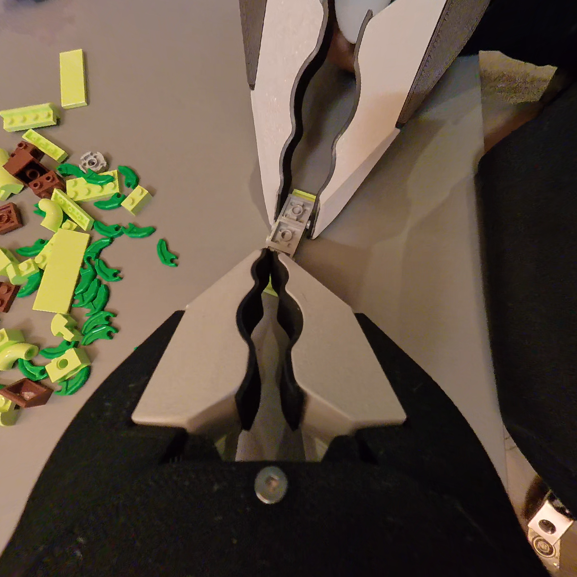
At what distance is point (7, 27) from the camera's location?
20.6 cm

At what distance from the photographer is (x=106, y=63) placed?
0.198 m

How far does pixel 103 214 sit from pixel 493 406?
0.789ft

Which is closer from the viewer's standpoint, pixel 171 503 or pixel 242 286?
pixel 171 503

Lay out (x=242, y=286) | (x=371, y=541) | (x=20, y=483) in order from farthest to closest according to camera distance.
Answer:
(x=20, y=483), (x=242, y=286), (x=371, y=541)

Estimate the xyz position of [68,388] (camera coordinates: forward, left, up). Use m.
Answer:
(0.138, 0.115, -0.052)

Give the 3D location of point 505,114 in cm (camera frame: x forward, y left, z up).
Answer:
(19.5, -14.2, 11.4)

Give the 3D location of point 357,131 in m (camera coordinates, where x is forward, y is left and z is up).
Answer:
(0.127, -0.029, 0.069)

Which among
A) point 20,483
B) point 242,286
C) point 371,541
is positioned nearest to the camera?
point 371,541

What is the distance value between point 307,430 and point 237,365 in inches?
1.01

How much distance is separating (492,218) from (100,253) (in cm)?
22.4

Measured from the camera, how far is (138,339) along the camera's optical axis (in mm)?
148

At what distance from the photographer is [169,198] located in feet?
0.560

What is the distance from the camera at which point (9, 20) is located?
0.682 ft

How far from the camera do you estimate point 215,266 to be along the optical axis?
0.160 metres

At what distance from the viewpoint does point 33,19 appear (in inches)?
8.21

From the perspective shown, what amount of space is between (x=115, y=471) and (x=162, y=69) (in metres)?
0.245

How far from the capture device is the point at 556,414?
0.121 m

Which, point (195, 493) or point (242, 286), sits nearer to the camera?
point (195, 493)

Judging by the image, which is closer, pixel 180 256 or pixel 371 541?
pixel 371 541

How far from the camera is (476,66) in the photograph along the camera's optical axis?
0.199 metres

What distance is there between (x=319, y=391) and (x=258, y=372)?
0.074m
